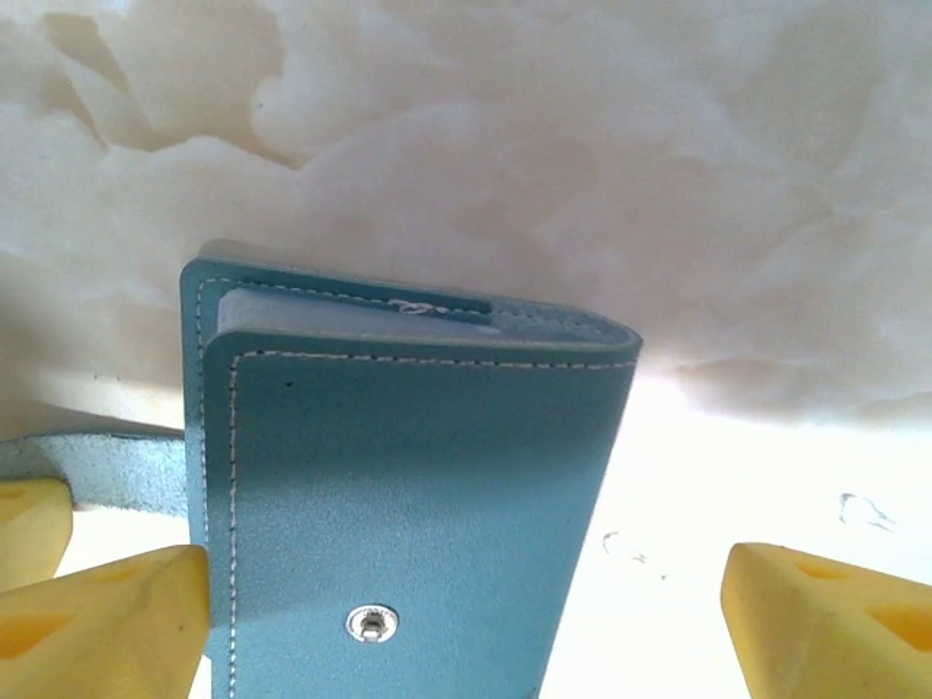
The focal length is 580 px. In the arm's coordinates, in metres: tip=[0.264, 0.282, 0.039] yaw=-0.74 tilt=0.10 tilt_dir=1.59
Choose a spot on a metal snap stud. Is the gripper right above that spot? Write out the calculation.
Metal snap stud: pixel (374, 625)
Going straight down, the gripper lands at: (471, 556)
Offset right in the image ≈ -0.017 m
Offset up in the image ≈ -0.013 m
Image right, in the arm's axes = (cos(yaw), sin(yaw)) = (cos(-0.74), sin(-0.74)) = (0.738, -0.674)
Image up, in the arm's axes = (-sin(yaw), cos(yaw)) = (0.674, 0.738)
Move = offset right × image right + offset up × image up = -0.017 × (0.738, -0.674) + (-0.013) × (0.674, 0.738) = (-0.021, 0.002) m
New position = tip + move = (0.264, 0.282) + (-0.021, 0.002) = (0.243, 0.284) m
Distance to move = √((-0.021)² + 0.002²) = 0.021 m
Lined up (within 0.02 m)? 0.021 ≥ 0.02, so no
